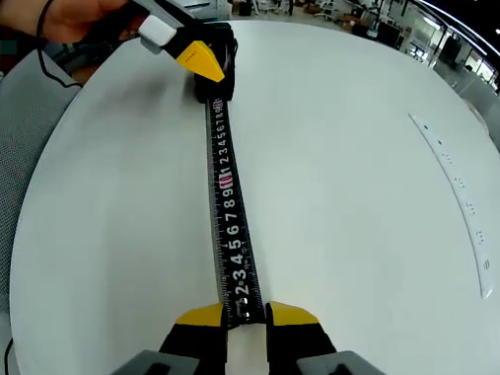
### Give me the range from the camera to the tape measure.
It's 12.0cm away.

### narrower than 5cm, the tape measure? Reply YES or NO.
YES

